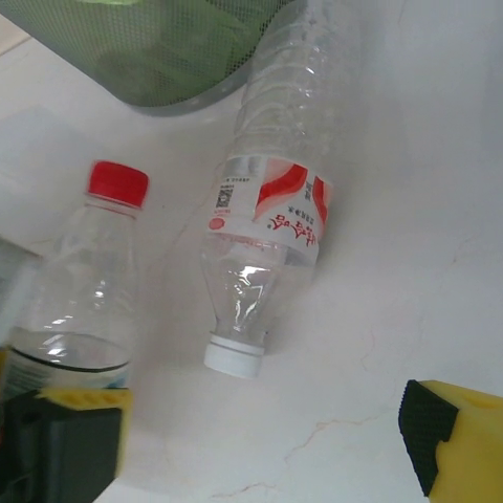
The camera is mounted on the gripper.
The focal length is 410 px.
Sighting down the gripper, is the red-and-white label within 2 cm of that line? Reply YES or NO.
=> NO
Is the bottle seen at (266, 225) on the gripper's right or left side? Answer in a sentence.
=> To reach the bottle seen at (266, 225), the hand has to go right.
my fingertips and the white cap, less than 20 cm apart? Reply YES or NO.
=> YES
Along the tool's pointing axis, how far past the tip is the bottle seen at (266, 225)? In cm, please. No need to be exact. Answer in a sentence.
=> Ignoring sideways offset, the bottle seen at (266, 225) is ahead of the fingertips along the approach axis by 13 cm.
